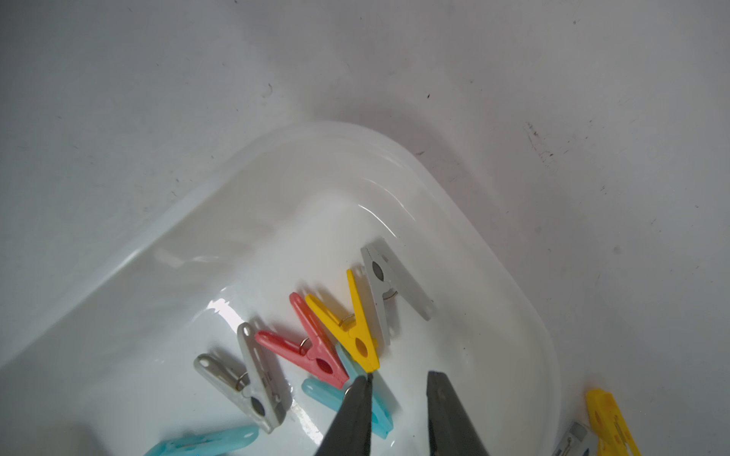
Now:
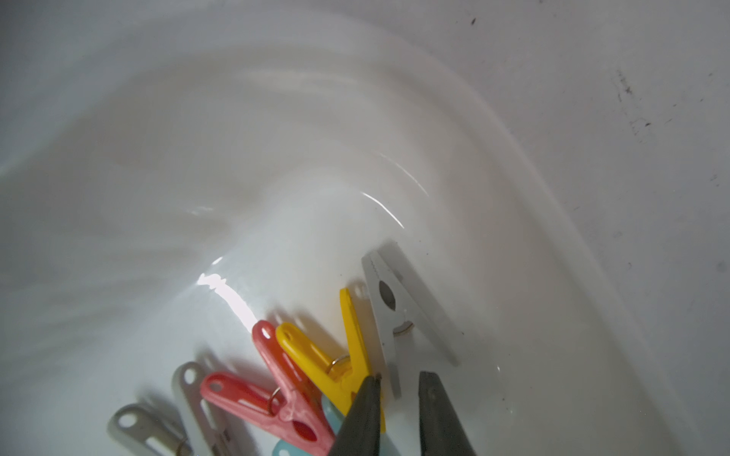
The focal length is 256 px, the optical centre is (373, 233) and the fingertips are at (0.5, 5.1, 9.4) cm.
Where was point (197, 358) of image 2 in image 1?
[249, 320]
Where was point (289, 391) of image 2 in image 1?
[314, 338]
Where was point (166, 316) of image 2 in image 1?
[230, 292]
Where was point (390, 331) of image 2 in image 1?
[381, 296]
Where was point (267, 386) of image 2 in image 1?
[295, 340]
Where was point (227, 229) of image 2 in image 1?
[271, 232]
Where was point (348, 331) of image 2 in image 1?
[351, 295]
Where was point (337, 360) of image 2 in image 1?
[345, 318]
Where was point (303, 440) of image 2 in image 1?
[323, 373]
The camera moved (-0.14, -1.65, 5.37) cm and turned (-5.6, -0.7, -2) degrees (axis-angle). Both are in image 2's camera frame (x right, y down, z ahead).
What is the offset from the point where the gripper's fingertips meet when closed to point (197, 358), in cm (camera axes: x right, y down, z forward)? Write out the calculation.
In image 1: (249, 320)
Lens distortion: small
Corrected for the turn = (249, 320) rotated by (5.6, 0.7, 2) degrees = (254, 288)
Shift in y = 288 - 358 = -70 px
Pixels from centre = 288 - 233 = 55 px
Depth = (focal length * move down - pixels from centre * move ahead) / shift = (256 * (-1.65) - 55 * 5.37) / (-70) = (-422.4 - 295.35) / (-70) = -717.75 / (-70) = 10.3 cm
Right of the camera: about -7.2 cm
Down from the camera: about 4.6 cm
From the fingertips = (right, down, depth) - fingertips = (-7.2, 4.6, 10.3) - (0.5, 5.1, 9.4) = (-7.7, -0.5, 0.9) cm
If I closed now, would that point be between the fingertips? no
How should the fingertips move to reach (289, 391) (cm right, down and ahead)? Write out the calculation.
In image 1: (314, 338)
Lens distortion: small
Corrected for the turn = (314, 338) rotated by (5.6, 0.7, 2) degrees = (316, 308)
Shift in y = 308 - 391 = -83 px
Pixels from centre = 308 - 233 = 75 px
Depth = (focal length * move down - pixels from centre * move ahead) / shift = (256 * (-1.65) - 75 * 5.37) / (-83) = (-422.4 - 402.75) / (-83) = -825.15 / (-83) = 9.9 cm
Right of the camera: about -3.3 cm
Down from the camera: about 5.7 cm
From the fingertips = (right, down, depth) - fingertips = (-3.3, 5.7, 9.9) - (0.5, 5.1, 9.4) = (-3.8, 0.6, 0.5) cm
If I closed now, would that point be between the fingertips? maybe
